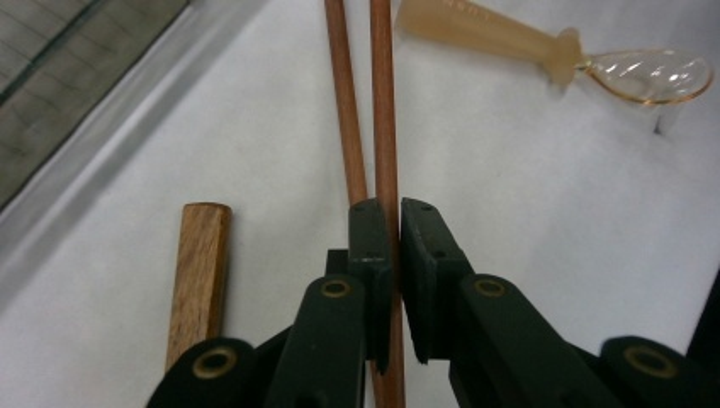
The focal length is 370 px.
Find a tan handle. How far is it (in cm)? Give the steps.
Position in the image: (196, 318)
Endpoints: (176, 283), (223, 289)
Apparent span = √((223 - 176)² + (289 - 283)²) = 47 px
Physical span ≈ 1.5 cm
Depth = focal length × physical span / apparent span = 370 × 1.5 / 47 = 11.8 cm
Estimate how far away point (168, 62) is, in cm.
15.0
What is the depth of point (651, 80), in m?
0.165
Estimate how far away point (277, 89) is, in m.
0.151
